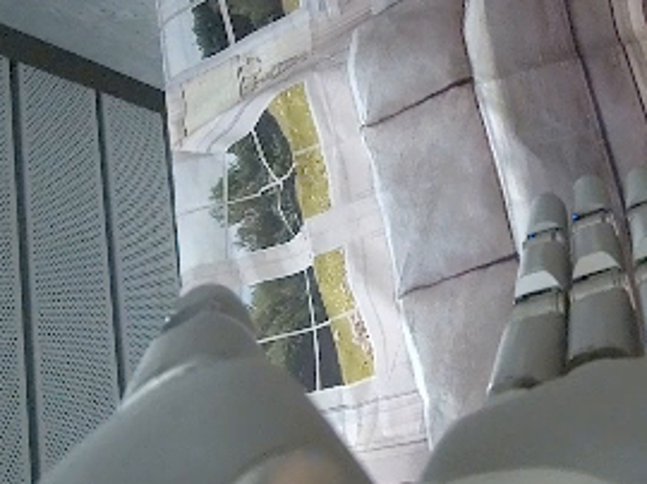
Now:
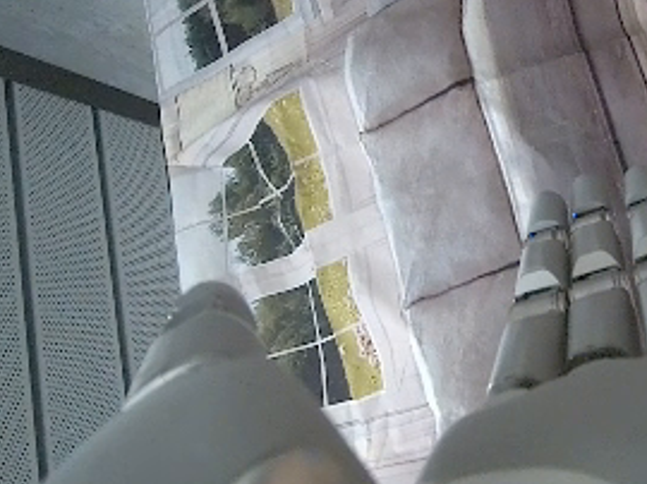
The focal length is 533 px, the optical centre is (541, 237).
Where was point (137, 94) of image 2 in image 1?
[141, 80]
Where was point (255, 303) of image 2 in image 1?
[251, 289]
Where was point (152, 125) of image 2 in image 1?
[155, 111]
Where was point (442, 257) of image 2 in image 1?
[435, 249]
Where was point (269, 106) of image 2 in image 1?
[274, 97]
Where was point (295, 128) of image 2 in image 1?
[299, 119]
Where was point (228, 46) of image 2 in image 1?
[235, 37]
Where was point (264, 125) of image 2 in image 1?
[268, 115]
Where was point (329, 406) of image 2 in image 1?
[320, 390]
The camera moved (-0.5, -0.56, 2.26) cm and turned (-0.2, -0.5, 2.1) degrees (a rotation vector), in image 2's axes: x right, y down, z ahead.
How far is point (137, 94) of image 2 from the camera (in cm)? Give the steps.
In image 1: (141, 80)
Lens distortion: small, but non-square pixels can throw off triangulation
Depth by eye ≈ 156.0 cm
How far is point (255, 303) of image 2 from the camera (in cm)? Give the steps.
In image 1: (251, 289)
Lens distortion: small
With the camera's turn undone = (251, 289) rotated by (0.2, 0.5, -2.1) degrees = (259, 297)
Disparity in y = 297 - 303 = -6 px, too small to triangulate
Depth by eye ≈ 70.4 cm
